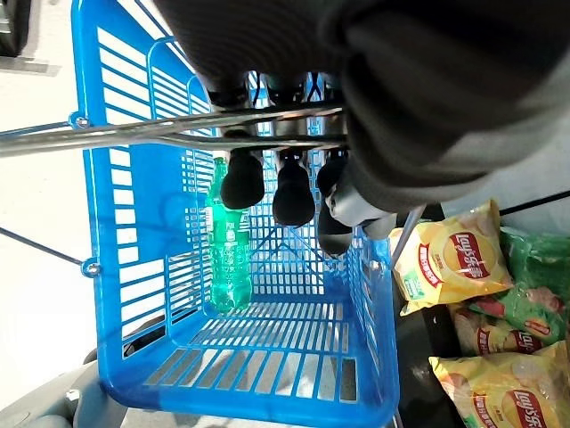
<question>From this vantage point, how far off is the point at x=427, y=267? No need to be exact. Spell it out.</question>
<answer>fifty-one centimetres</answer>
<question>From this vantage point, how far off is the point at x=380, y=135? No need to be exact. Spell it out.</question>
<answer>six centimetres</answer>
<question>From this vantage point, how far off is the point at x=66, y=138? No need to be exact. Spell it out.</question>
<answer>ten centimetres</answer>
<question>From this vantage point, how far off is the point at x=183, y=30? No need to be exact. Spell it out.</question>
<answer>seven centimetres</answer>
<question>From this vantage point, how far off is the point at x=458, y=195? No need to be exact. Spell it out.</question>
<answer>eight centimetres</answer>
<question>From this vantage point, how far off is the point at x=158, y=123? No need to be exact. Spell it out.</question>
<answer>ten centimetres</answer>
